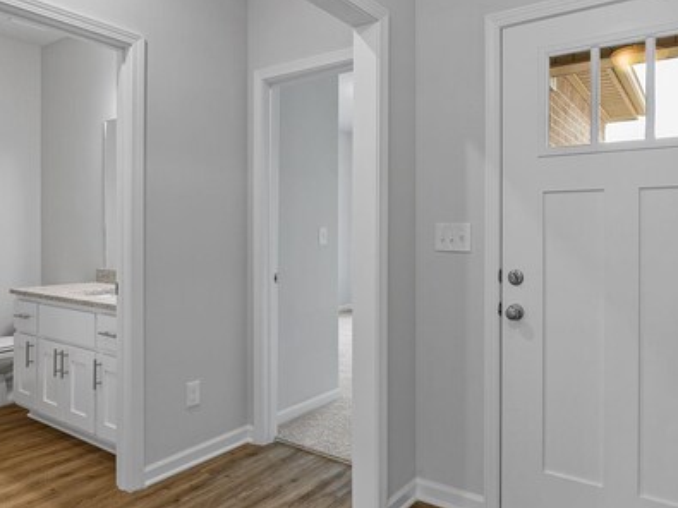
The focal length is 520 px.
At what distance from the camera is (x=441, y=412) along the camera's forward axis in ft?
7.48

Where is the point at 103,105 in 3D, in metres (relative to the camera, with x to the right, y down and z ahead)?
(-1.68, -1.08, 3.92)

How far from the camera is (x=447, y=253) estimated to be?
7.38 feet

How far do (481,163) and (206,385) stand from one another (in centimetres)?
185

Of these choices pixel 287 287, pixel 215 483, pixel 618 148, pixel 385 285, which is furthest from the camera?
pixel 287 287

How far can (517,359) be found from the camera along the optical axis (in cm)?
206

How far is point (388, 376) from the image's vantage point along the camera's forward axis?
2.16 m

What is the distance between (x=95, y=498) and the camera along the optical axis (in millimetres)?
2493

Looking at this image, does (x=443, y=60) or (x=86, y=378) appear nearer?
(x=443, y=60)

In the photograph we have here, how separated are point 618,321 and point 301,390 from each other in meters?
2.25

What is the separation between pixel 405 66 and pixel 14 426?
3.26 m

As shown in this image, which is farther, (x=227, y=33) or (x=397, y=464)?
(x=227, y=33)

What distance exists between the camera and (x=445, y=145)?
2.23m

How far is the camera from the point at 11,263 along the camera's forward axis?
4471 millimetres

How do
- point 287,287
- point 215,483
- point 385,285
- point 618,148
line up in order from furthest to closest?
point 287,287 → point 215,483 → point 385,285 → point 618,148

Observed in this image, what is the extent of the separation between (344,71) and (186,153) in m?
0.93

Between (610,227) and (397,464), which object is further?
(397,464)

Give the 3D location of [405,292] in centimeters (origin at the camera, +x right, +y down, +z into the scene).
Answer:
(30, 17, 228)

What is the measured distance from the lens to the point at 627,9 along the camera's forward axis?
178cm

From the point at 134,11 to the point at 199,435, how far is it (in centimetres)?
214

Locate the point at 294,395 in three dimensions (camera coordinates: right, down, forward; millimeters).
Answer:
(-282, 933, 3492)

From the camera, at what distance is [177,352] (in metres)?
2.73

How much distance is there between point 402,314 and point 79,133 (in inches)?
126
